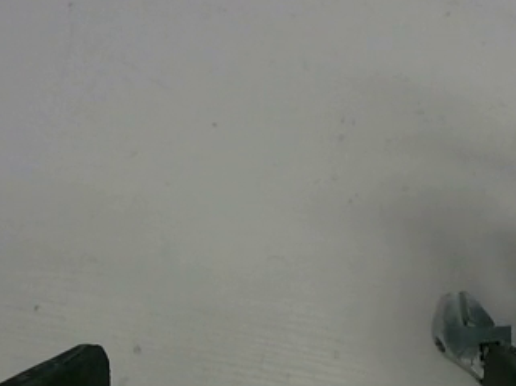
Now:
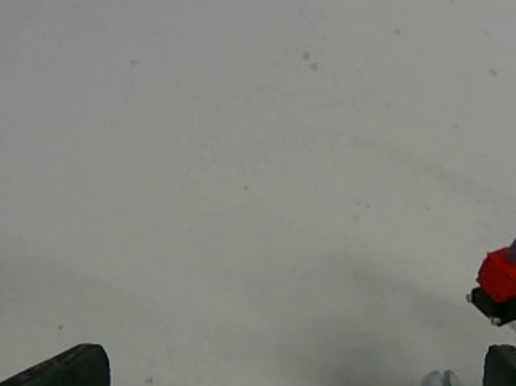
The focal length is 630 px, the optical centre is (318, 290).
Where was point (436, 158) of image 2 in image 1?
[427, 53]
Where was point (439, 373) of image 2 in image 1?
[455, 295]
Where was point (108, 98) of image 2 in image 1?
[49, 51]
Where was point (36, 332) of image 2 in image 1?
[12, 316]
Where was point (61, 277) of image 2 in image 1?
[30, 255]
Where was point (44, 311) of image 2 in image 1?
[17, 293]
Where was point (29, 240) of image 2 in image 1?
out of view
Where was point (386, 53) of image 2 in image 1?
out of view
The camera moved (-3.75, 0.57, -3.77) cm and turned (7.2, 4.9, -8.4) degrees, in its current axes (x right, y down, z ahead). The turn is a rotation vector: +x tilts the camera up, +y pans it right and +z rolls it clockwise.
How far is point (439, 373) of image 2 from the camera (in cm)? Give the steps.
Same point in image 1: (455, 295)
Lens distortion: small
Without the rotation = (455, 295) rotated by (-7.2, -4.9, 8.4) degrees = (393, 390)
Shift in x = 393 - 439 = -46 px
Pixels from centre = 393 - 318 = 75 px
Depth = (focal length × move right - pixels from centre × move ahead) / shift = (630 × (-3.75) - 75 × (-3.77)) / (-46) = (-2362.5 - (-282.75)) / (-46) = -2079.75 / (-46) = 45.2 cm
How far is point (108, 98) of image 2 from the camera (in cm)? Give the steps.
Same point in image 1: (49, 51)
Lens distortion: small
Without the rotation = (49, 51) rotated by (-7.2, -4.9, 8.4) degrees = (29, 91)
Shift in x = 29 - 108 = -79 px
Pixels from centre = 29 - 318 = -289 px
Depth = (focal length × move right - pixels from centre × move ahead) / shift = (630 × (-3.75) - (-289) × (-3.77)) / (-79) = (-2362.5 - 1089.53) / (-79) = -3452.03 / (-79) = 43.7 cm
